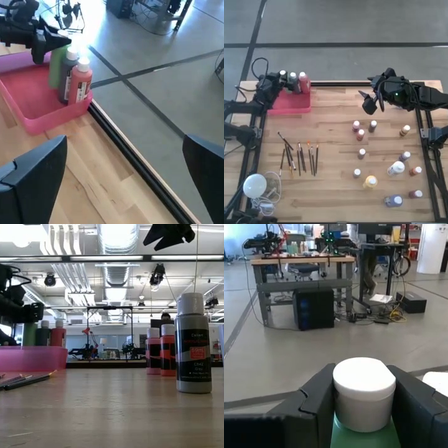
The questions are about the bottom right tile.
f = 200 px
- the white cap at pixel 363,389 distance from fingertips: 3 centimetres
